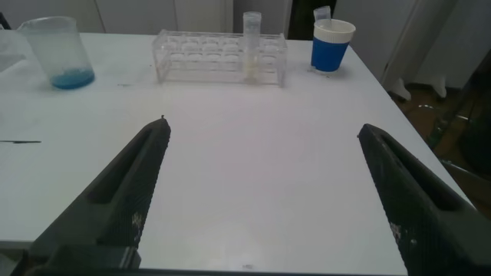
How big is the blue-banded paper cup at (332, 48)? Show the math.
Physical span ≈ 10.6 cm
Opposite edges: (330, 71), (336, 19)
Span in pixels = √((336 - 330)² + (71 - 19)²) = 52 px
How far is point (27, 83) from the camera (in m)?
0.46
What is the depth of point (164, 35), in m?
0.47
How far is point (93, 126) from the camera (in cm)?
37.6
